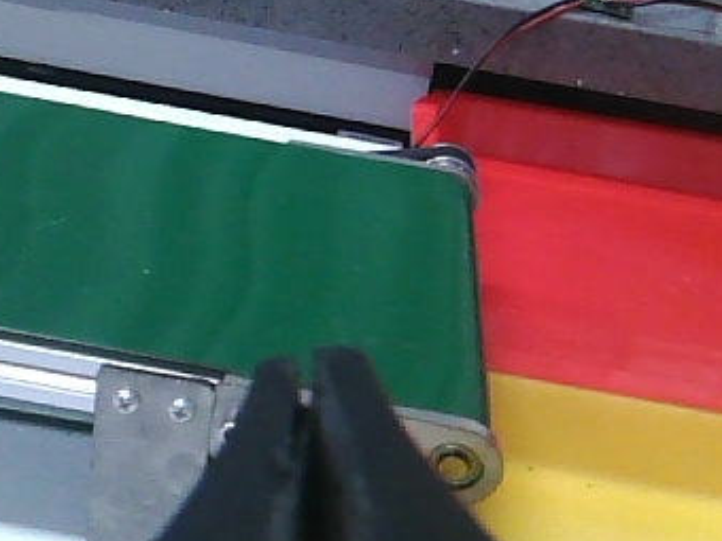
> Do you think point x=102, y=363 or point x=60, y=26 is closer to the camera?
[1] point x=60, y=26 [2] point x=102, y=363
2
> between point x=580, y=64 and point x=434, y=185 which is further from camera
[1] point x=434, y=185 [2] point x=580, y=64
2
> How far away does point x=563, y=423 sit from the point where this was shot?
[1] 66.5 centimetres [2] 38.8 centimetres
2
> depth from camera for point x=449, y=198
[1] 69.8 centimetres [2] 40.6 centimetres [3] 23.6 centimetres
2
